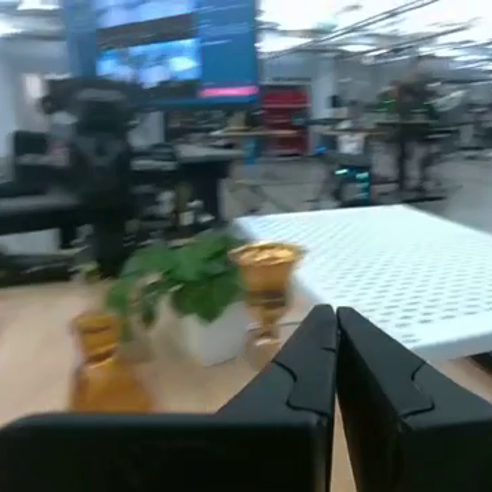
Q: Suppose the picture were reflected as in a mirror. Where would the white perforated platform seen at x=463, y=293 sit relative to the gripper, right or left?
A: left
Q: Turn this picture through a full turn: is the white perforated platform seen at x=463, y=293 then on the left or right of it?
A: right
